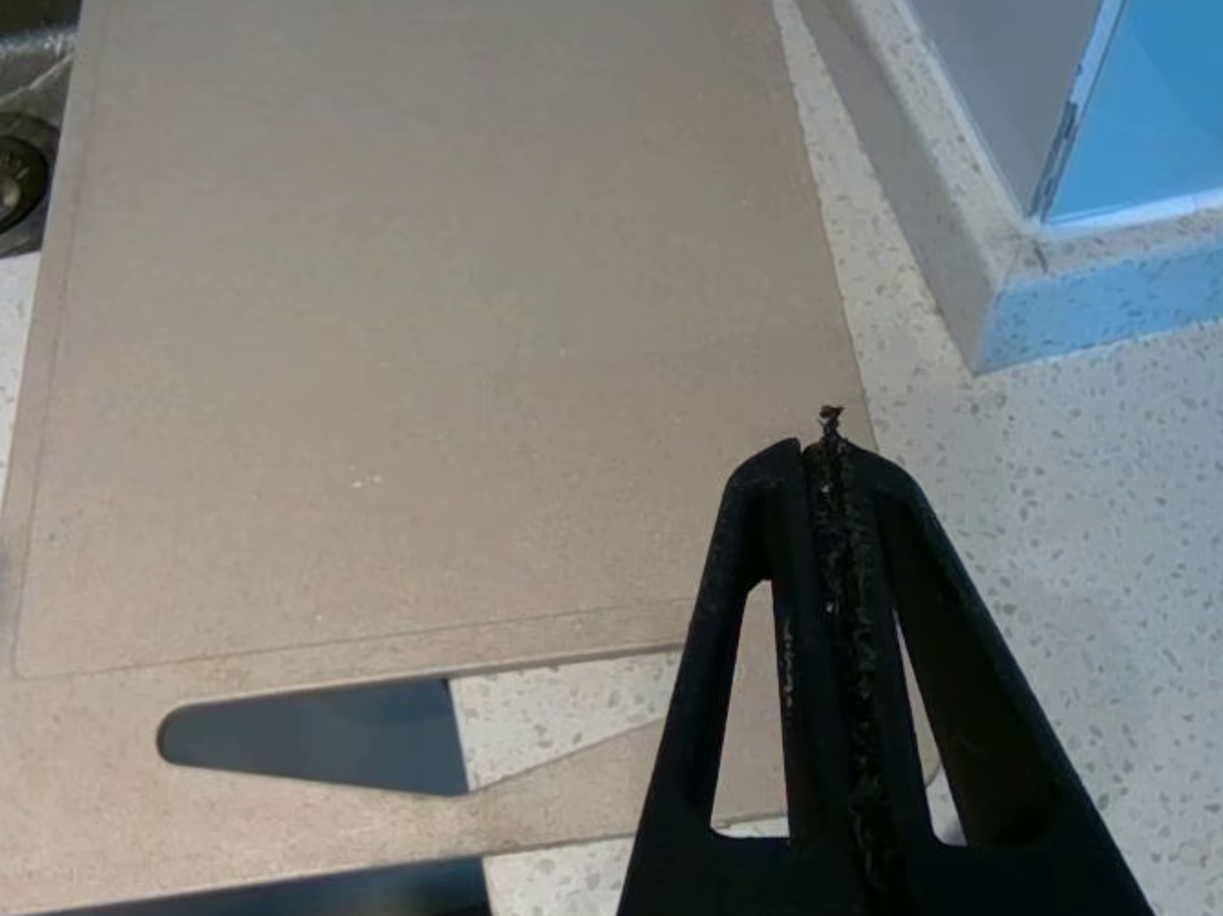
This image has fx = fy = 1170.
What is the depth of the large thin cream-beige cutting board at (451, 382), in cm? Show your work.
Real span ~ 24.9 cm
Endpoints: (19, 418), (850, 349)
Span in pixels = sqrt((850 - 19)**2 + (418 - 349)**2) = 834 px
Depth = focal length * real span / span in pixels = 1170 * 24.9 / 834 = 34.9 cm
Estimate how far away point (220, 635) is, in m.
0.312
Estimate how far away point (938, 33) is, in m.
0.327
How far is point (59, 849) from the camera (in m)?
0.286
